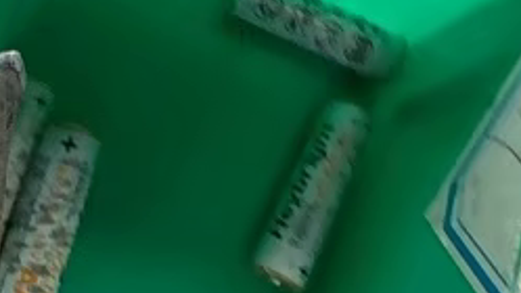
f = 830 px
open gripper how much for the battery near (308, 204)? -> 1.3 cm
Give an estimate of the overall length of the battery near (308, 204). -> 4.9 cm
